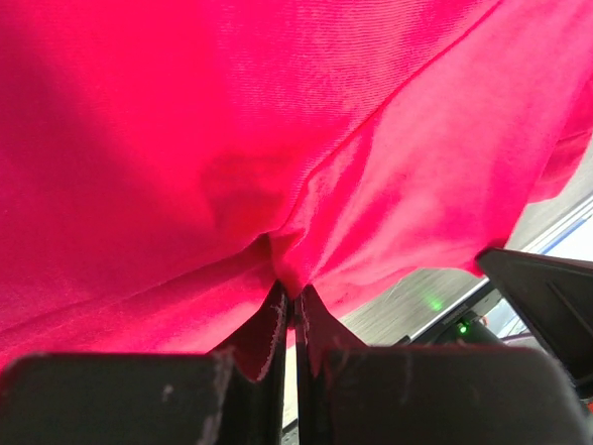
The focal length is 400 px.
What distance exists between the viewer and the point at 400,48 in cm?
11.4

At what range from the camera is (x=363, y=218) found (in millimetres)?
153

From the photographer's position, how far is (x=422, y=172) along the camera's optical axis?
16.3cm

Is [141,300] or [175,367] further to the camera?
[141,300]

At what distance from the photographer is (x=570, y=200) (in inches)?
16.00

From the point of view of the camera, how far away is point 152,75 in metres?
0.083

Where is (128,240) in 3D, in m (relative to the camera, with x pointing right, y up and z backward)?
(-0.042, -0.005, -0.100)

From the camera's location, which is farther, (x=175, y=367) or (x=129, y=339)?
(x=129, y=339)

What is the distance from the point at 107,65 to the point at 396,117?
8.9 centimetres

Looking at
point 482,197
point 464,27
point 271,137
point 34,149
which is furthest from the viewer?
point 482,197

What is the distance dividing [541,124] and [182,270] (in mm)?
183

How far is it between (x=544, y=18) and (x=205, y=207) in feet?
0.494

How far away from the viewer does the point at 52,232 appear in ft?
0.295

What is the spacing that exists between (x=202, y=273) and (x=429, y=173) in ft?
0.333

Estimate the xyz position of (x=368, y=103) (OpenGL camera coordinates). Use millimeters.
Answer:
(22, 36, -119)

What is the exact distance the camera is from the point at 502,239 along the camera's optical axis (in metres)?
0.228

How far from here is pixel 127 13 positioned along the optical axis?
74 mm

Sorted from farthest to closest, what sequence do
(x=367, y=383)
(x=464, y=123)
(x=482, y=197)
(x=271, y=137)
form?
(x=482, y=197)
(x=464, y=123)
(x=271, y=137)
(x=367, y=383)

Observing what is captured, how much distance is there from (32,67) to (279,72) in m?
0.051

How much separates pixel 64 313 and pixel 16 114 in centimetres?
5.3

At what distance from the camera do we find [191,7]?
0.079 meters

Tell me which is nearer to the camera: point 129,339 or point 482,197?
point 129,339

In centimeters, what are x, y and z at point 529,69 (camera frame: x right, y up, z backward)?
(9.9, 6.5, -16.6)
